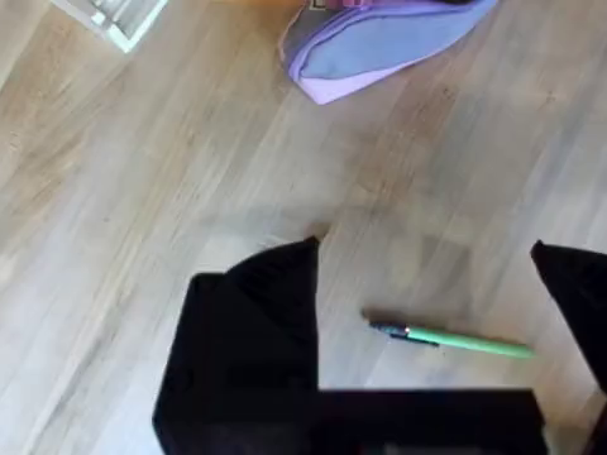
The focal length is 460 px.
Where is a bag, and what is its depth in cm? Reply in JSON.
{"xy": [347, 46], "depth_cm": 36.2}
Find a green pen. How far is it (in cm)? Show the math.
Pixel: (404, 333)
Edges: (373, 327), (533, 355)
Span in pixels = sqrt((533 - 373)^2 + (355 - 327)^2) = 162 px
Physical span: about 14.3 cm
Distance from the camera = focal length * physical span / span in pixels = 460 * 14.3 / 162 = 40.6 cm
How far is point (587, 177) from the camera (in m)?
0.419
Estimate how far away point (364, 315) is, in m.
0.409
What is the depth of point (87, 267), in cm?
40.9
